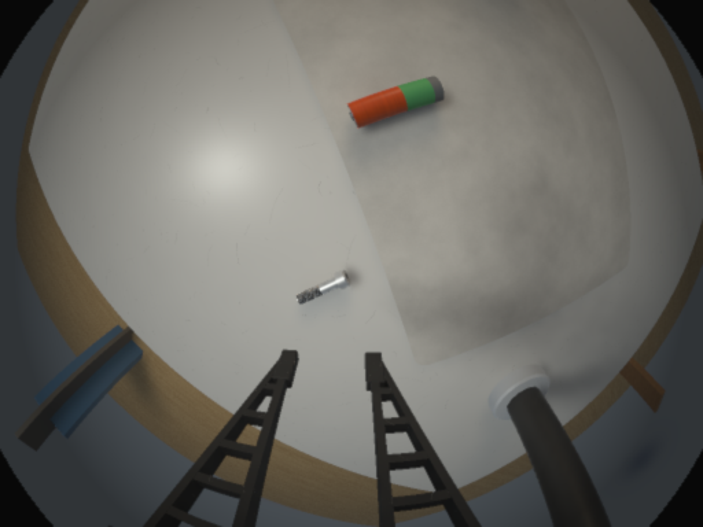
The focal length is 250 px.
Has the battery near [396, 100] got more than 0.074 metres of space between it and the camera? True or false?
true
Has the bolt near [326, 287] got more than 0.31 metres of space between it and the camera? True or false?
false
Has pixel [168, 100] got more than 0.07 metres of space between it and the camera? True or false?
true
